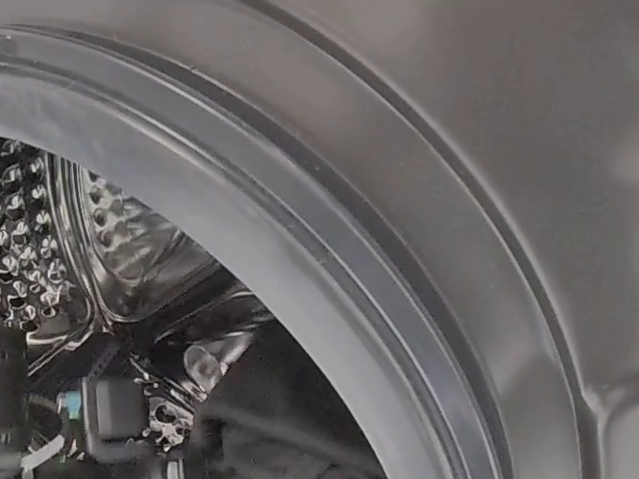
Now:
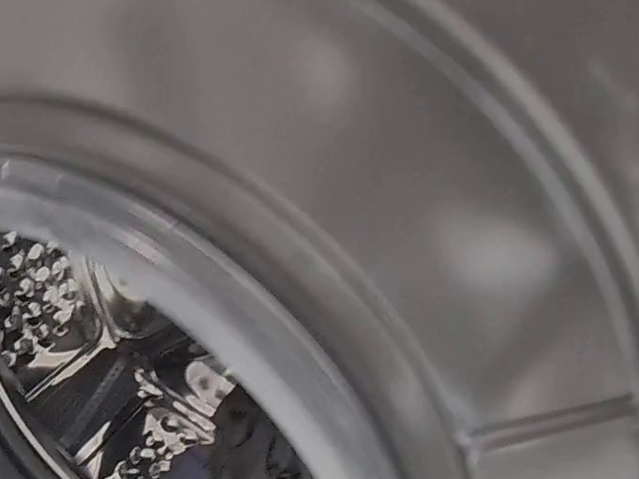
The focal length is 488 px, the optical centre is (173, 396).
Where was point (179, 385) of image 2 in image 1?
[176, 372]
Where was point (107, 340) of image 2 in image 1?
[98, 324]
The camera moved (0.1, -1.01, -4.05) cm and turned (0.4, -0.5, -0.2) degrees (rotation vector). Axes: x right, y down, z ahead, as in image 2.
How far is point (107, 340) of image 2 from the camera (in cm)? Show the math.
In image 1: (98, 324)
Lens distortion: small
Corrected for the turn = (98, 324) rotated by (-0.4, 0.5, 0.2) degrees = (103, 327)
Shift in y = 327 - 340 = -13 px
Pixels from centre = 327 - 396 = -69 px
Depth = (focal length × move down - pixels from centre × move ahead) / shift = (488 × (-1.01) - (-69) × (-4.05)) / (-13) = (-492.88 - 279.45) / (-13) = -772.33 / (-13) = 59.4 cm
